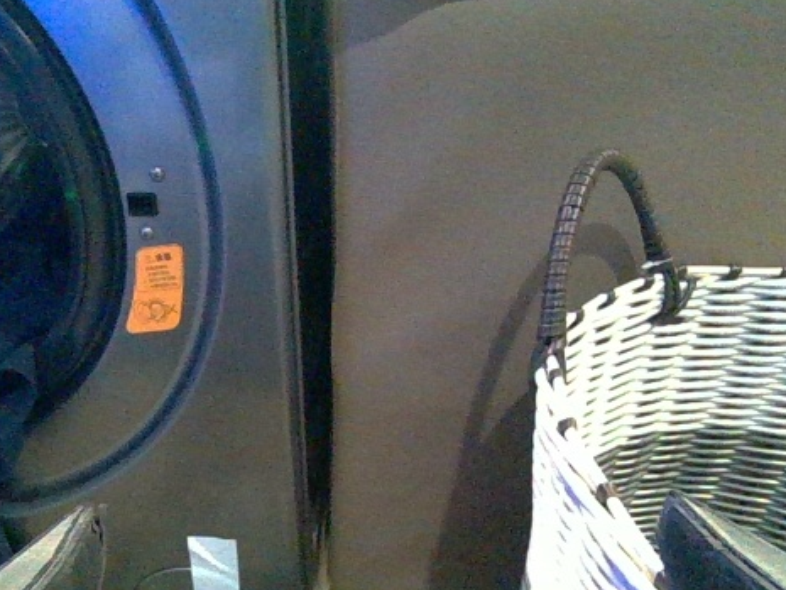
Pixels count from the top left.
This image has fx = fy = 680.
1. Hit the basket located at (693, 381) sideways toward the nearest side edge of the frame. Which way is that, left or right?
Right
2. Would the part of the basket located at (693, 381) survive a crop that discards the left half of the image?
Yes
